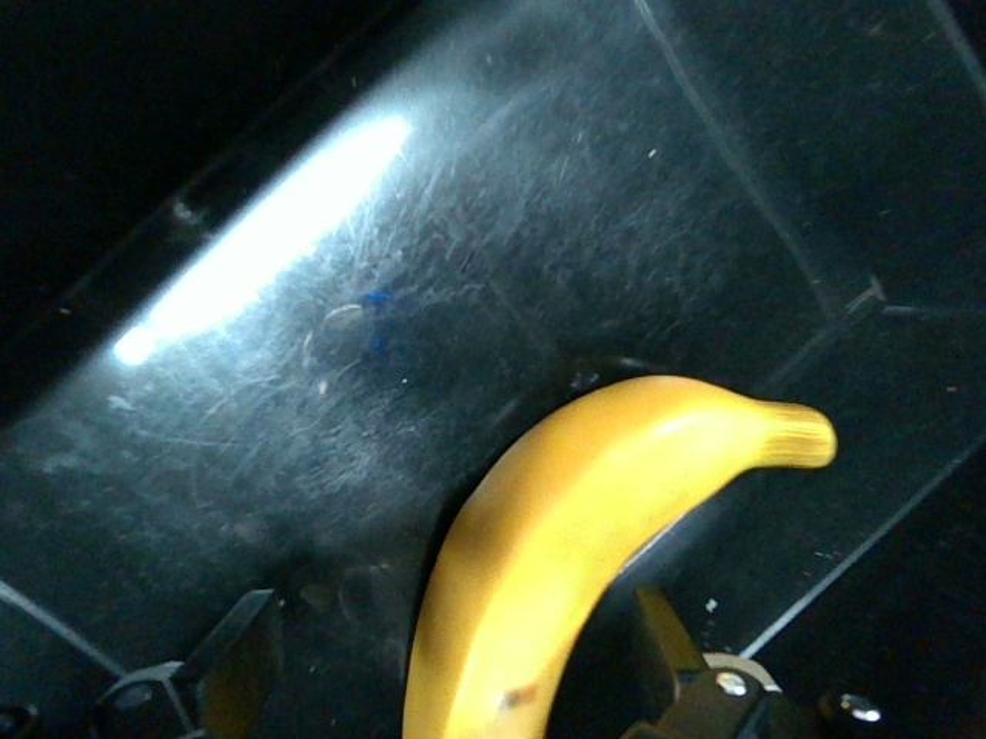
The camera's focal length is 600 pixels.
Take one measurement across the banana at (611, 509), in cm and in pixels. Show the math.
Physical span ≈ 12.1 cm
Opposite edges: (404, 708), (735, 392)
Span in the image = √((735 - 404)² + (708 - 392)²) = 458 px
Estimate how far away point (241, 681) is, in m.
0.127
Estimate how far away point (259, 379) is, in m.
0.157
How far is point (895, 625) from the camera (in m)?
0.174
